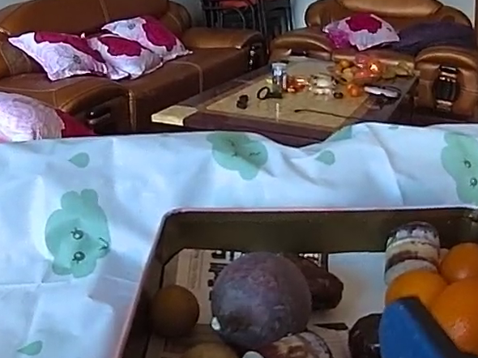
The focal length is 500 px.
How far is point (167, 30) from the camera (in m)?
3.318
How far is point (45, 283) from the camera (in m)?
0.299
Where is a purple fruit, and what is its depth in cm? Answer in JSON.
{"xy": [261, 301], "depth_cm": 21.0}
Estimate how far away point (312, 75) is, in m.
2.177
